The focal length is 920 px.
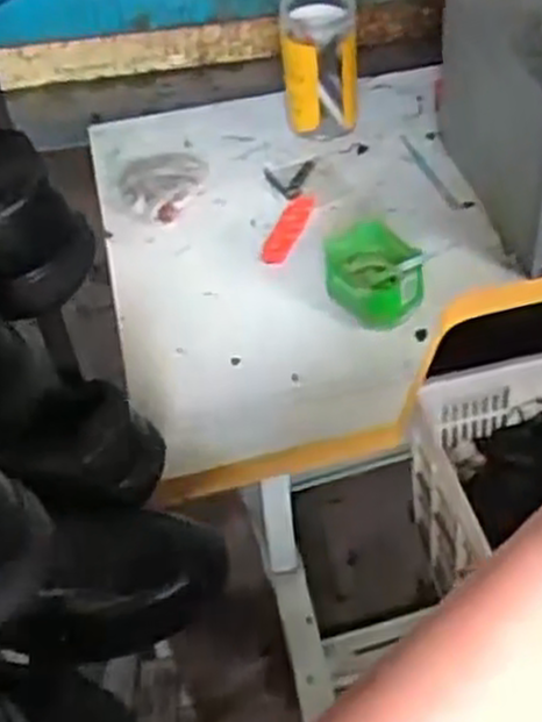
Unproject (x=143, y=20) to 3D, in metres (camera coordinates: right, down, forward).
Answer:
(-0.184, -0.490, 1.314)

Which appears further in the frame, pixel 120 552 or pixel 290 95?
pixel 290 95

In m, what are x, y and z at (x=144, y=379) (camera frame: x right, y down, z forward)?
(-0.116, 0.016, 0.878)

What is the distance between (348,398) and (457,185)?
32.5 cm

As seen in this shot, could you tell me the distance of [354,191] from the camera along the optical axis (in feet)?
3.466

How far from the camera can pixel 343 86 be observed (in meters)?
1.079

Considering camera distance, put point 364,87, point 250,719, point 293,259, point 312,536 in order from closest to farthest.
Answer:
point 293,259 → point 364,87 → point 250,719 → point 312,536

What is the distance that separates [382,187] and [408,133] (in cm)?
11.8

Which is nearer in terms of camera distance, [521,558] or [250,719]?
[521,558]

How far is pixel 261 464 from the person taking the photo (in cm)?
84.5

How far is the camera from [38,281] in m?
0.565

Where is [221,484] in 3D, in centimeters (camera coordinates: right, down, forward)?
(-4.3, 10.8, 84.6)

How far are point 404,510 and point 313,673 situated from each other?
37.4cm

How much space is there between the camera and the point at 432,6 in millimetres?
1335

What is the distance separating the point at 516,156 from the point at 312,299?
0.864 feet

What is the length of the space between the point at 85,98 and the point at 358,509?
884 millimetres

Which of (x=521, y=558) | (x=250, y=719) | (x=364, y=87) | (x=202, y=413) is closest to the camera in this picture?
(x=521, y=558)

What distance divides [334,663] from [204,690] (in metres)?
0.275

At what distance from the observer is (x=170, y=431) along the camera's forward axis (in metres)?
0.827

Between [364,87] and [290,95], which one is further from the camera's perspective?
[364,87]

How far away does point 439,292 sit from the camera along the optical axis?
0.897 m

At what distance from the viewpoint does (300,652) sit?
152.4 centimetres

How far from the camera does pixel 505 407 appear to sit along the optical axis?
156.8 cm
